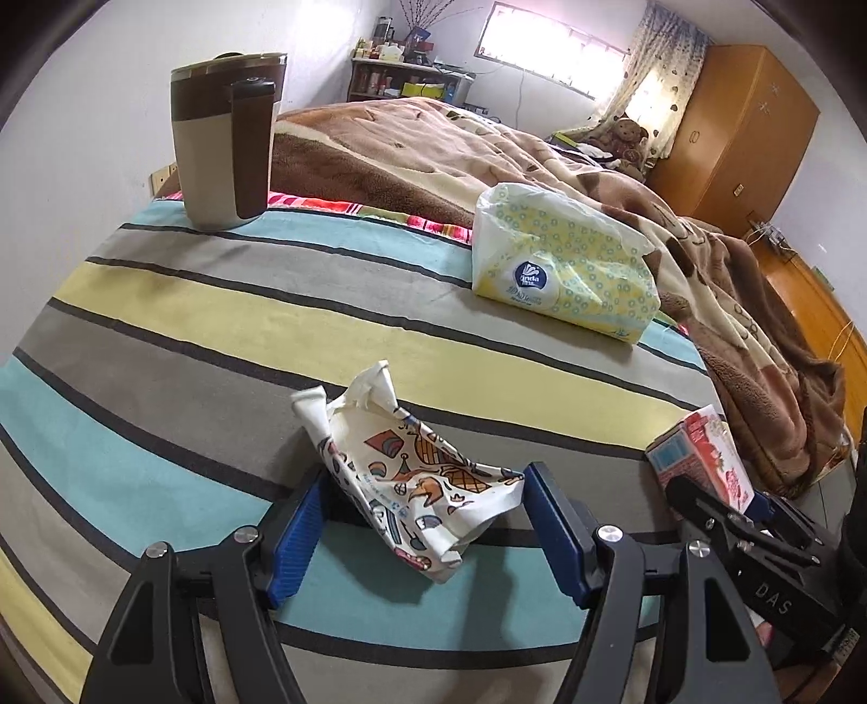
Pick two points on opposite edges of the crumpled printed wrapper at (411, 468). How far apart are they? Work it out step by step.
Physical size: about 6.9 cm
Endpoints: (338, 397), (481, 535)
Apparent size = sqrt((481 - 338)^2 + (535 - 397)^2) = 199 px
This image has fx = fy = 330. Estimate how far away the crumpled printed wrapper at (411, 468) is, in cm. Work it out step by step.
Depth = focal length * physical size / apparent size = 330 * 6.9 / 199 = 11.4 cm
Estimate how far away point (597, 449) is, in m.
0.158
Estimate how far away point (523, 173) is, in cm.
64.4
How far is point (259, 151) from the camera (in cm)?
14.1
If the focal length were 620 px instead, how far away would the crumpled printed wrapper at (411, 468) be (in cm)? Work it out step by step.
Depth = focal length * physical size / apparent size = 620 * 6.9 / 199 = 21.5 cm
